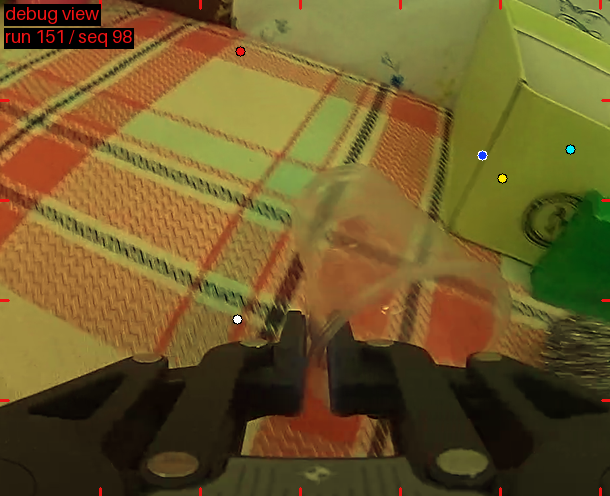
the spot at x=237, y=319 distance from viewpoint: 0.183 metres
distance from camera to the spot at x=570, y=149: 0.184 metres
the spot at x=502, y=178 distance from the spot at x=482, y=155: 0.014 metres
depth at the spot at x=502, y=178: 0.205 metres
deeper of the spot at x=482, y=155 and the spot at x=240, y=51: the spot at x=240, y=51
